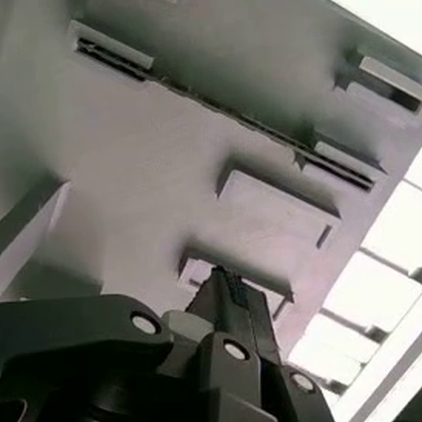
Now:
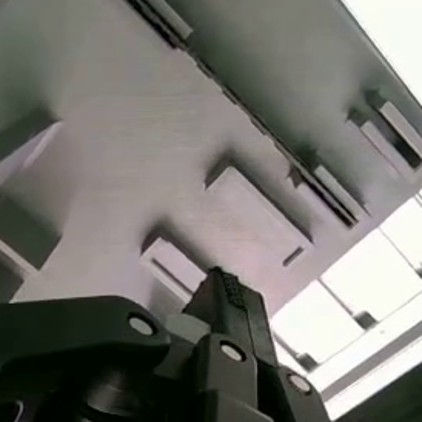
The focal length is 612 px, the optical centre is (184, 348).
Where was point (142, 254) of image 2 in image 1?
[179, 278]
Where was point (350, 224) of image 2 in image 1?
[367, 187]
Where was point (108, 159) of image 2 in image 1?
[121, 201]
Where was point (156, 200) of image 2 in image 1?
[177, 224]
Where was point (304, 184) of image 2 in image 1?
[308, 164]
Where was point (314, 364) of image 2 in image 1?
[384, 333]
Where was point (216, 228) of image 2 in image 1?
[242, 232]
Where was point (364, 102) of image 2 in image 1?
[346, 64]
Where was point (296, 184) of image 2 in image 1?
[302, 166]
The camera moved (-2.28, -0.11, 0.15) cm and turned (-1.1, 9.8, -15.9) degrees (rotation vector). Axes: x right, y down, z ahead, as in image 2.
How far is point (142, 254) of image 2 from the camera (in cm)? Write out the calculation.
Match in image 1: (179, 278)
Lens distortion: small
Corrected for the turn = (179, 278) rotated by (1.1, -9.8, 15.9) degrees = (96, 252)
Shift in x = 96 − 142 = -46 px
Pixels from centre = 96 − 184 = -88 px
Depth = (focal length × move right − pixels from centre × move ahead) / shift = (612 × (-2.28) − (-88) × 0.15) / (-46) = (-1395.36 − (-13.2)) / (-46) = -1382.16 / (-46) = 30.0 cm
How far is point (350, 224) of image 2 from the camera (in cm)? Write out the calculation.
Match in image 1: (367, 187)
Lens distortion: small
Corrected for the turn = (367, 187) rotated by (1.1, -9.8, 15.9) degrees = (296, 222)
Shift in x = 296 − 350 = -54 px
Pixels from centre = 296 − 184 = 112 px
Depth = (focal length × move right − pixels from centre × move ahead) / shift = (612 × (-2.28) − 112 × 0.15) / (-54) = (-1395.36 − 16.8) / (-54) = -1412.16 / (-54) = 26.2 cm
